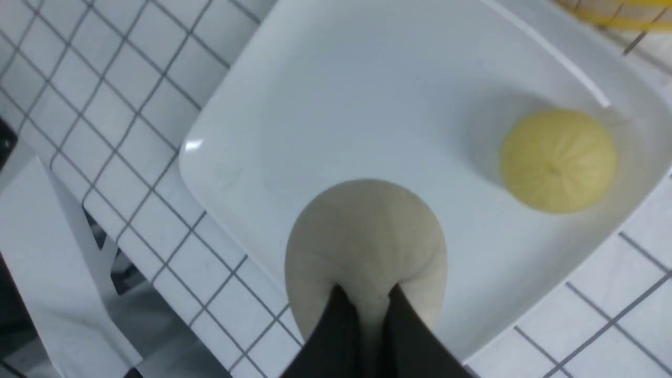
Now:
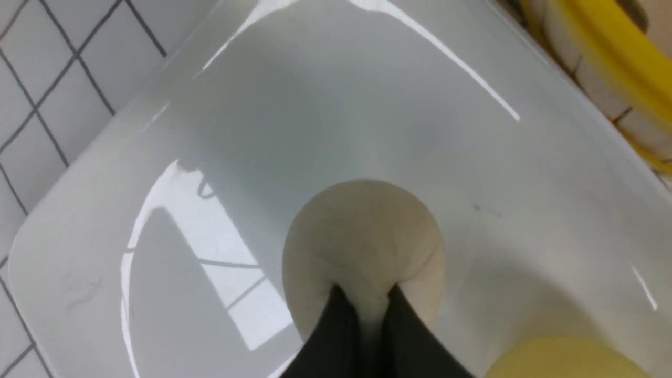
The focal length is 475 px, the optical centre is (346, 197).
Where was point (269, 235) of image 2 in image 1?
[352, 127]
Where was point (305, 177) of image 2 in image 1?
[369, 84]
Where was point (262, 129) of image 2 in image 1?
[336, 60]
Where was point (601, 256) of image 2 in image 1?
[557, 85]
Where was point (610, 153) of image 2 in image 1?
[550, 21]
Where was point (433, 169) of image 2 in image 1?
[451, 59]
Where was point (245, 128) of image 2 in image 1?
[324, 62]
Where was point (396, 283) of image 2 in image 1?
on the gripper
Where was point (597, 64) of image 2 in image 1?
out of view
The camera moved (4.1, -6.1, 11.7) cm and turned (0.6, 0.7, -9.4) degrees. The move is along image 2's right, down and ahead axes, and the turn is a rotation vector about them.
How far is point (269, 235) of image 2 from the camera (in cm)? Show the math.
In image 1: (352, 127)
Lens distortion: small
Corrected for the turn = (352, 127) rotated by (-0.6, -0.7, 9.4) degrees = (357, 134)
Parallax in y = 134 - 235 = -101 px
Pixels from centre = 134 - 197 = -63 px
Depth = (focal length × move down - pixels from centre × move ahead) / parallax = (475 × (-6.1) - (-63) × 11.7) / (-101) = (-2897.5 - (-737.1)) / (-101) = -2160.4 / (-101) = 21.4 cm
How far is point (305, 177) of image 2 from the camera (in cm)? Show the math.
In image 1: (369, 84)
Lens distortion: small
Corrected for the turn = (369, 84) rotated by (-0.6, -0.7, 9.4) degrees = (381, 94)
Parallax in y = 94 - 177 = -83 px
Pixels from centre = 94 - 197 = -103 px
Depth = (focal length × move down - pixels from centre × move ahead) / parallax = (475 × (-6.1) - (-103) × 11.7) / (-83) = (-2897.5 - (-1205.1)) / (-83) = -1692.4 / (-83) = 20.4 cm
